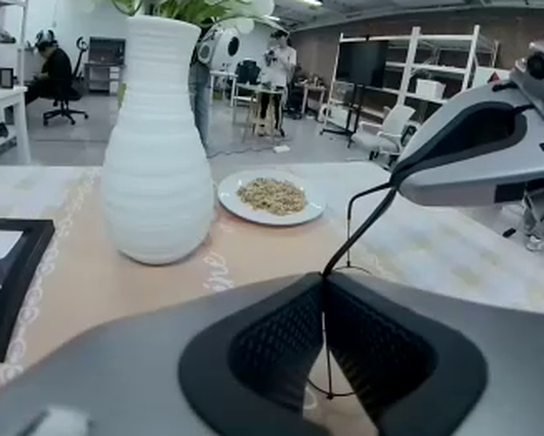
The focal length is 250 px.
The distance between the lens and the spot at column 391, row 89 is 131.0 in.
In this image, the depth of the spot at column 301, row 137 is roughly 149.7 in.
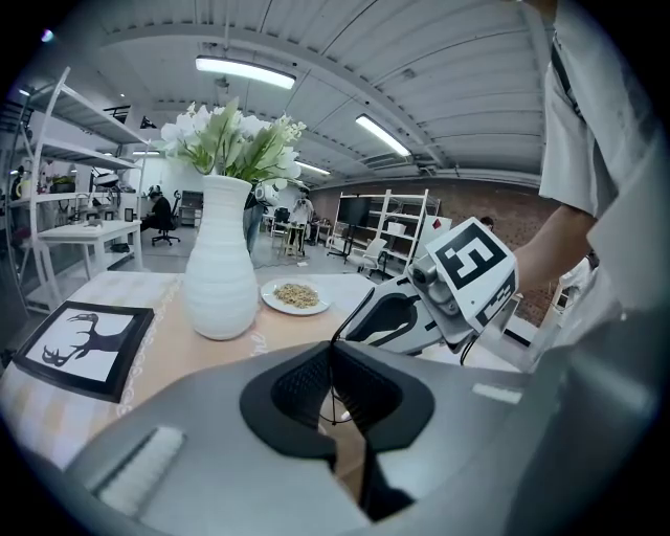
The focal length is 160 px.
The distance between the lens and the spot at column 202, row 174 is 5.4 in.
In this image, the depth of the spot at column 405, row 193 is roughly 147.3 in.
